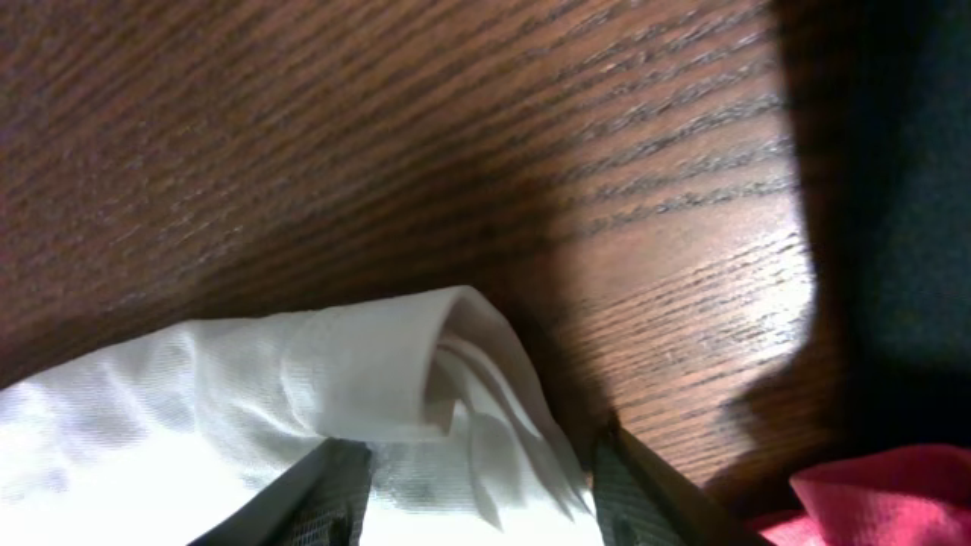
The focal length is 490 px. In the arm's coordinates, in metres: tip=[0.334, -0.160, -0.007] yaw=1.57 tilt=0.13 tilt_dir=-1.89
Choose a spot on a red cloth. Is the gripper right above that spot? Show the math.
Red cloth: pixel (888, 499)
Spot straight below the gripper: (480, 452)
Gap right in the image ~ 0.061 m
Gap up in the image ~ 0.011 m (measured in the arm's xy plane; from this camera angle, the point appears below the landing spot)
Image right, in the arm's axes = (cos(yaw), sin(yaw)) = (cos(1.57), sin(1.57)) = (0.001, 1.000)
Image up, in the arm's axes = (-sin(yaw), cos(yaw)) = (-1.000, 0.001)
Move = gap right * image right + gap up * image up = 0.061 * (0.001, 1.000) + 0.011 * (-1.000, 0.001) = (-0.011, 0.061) m
Target = tip + move = (0.334, -0.160) + (-0.011, 0.061) = (0.323, -0.099) m
Length of the move = sqrt((-0.011)**2 + 0.061**2) = 0.062 m
Lined up (within 0.02 m)? 0.062 >= 0.02, so no
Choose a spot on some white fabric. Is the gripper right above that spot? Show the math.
White fabric: pixel (157, 429)
Spot straight below the gripper: (480, 452)
Gap right in the image ~ -0.065 m
Gap up in the image ~ 0.001 m
Image right, in the arm's axes = (cos(yaw), sin(yaw)) = (cos(1.57), sin(1.57)) = (0.001, 1.000)
Image up, in the arm's axes = (-sin(yaw), cos(yaw)) = (-1.000, 0.001)
Move = gap right * image right + gap up * image up = -0.065 * (0.001, 1.000) + 0.001 * (-1.000, 0.001) = (-0.001, -0.065) m
Target = tip + move = (0.334, -0.160) + (-0.001, -0.065) = (0.333, -0.225) m
Length of the move = sqrt((-0.001)**2 + (-0.065)**2) = 0.065 m
Lined up (within 0.02 m)? 0.065 >= 0.02, so no
